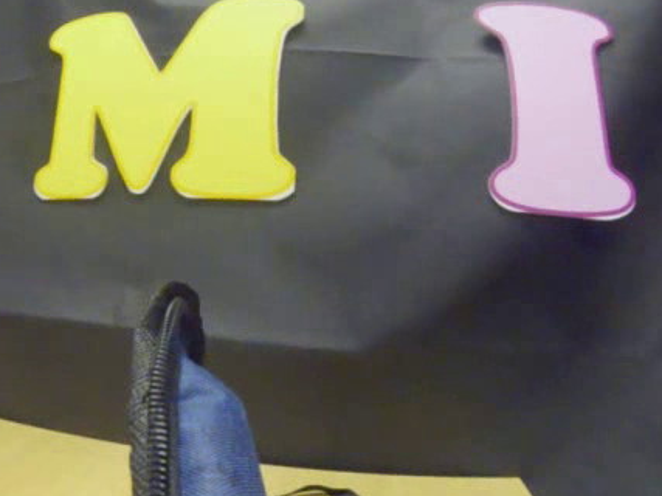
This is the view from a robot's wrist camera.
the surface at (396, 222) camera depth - 53.7 cm
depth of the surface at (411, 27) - 55.4 cm
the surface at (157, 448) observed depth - 9.0 cm
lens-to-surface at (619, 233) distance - 50.4 cm
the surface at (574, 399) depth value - 53.2 cm
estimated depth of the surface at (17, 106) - 58.9 cm
